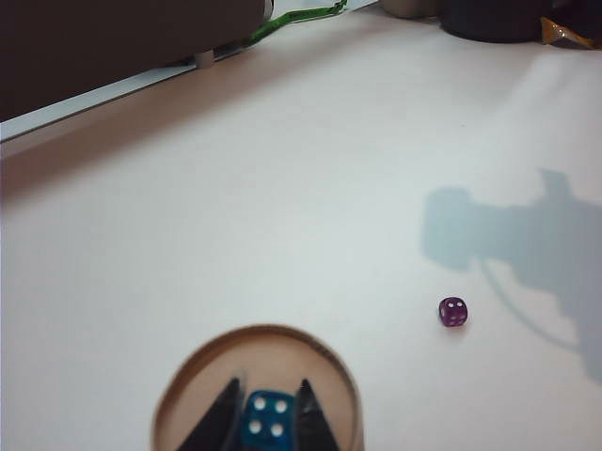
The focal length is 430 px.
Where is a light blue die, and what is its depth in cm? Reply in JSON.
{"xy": [265, 417], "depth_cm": 9.6}
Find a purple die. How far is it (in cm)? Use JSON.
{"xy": [453, 313], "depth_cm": 23.2}
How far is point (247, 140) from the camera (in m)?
0.395
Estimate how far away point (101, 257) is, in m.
0.281
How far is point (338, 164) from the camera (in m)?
0.363
